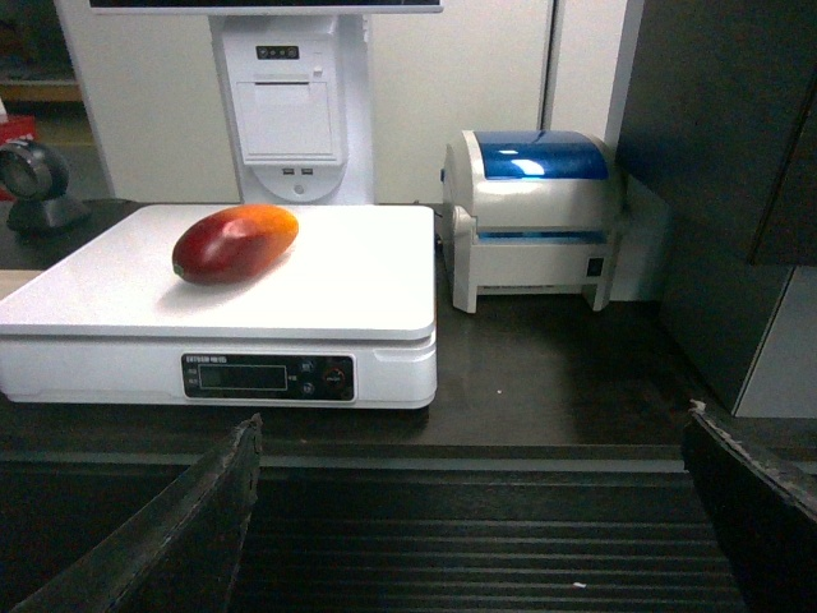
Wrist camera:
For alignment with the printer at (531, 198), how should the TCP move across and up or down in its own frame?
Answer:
right: 9.8 cm / down: 8.4 cm
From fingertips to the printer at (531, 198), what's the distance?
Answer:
about 44.7 cm
